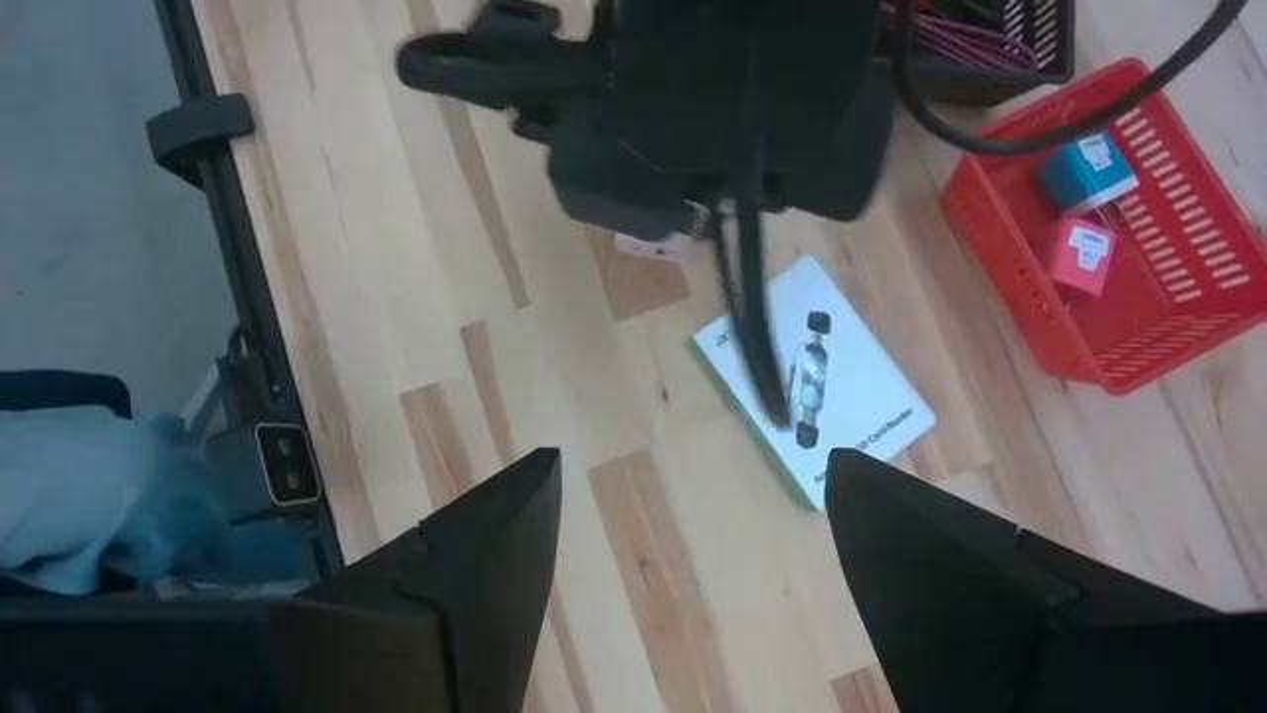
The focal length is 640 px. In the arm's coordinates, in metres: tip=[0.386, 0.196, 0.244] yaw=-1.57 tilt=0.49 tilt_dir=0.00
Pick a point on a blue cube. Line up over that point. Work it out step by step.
Blue cube: at (1087, 167)
Spot straight below the gripper: (655, 452)
Error right in the picture ~ 0.243 m
Error up in the picture ~ 0.160 m
Picture right, in the arm's axes = (cos(yaw), sin(yaw)) = (cos(-1.57), sin(-1.57)) = (0.001, -1.000)
Picture up, in the arm's axes = (-sin(yaw), cos(yaw)) = (1.000, 0.001)
Move = error right * picture right + error up * picture up = 0.243 * (0.001, -1.000) + 0.160 * (1.000, 0.001) = (0.160, -0.243) m
New position = tip + move = (0.386, 0.196) + (0.160, -0.243) = (0.546, -0.047) m
Length of the move = sqrt(0.160**2 + (-0.243)**2) = 0.291 m
Lined up before the move (within 0.02 m)? 0.291 >= 0.02, so no
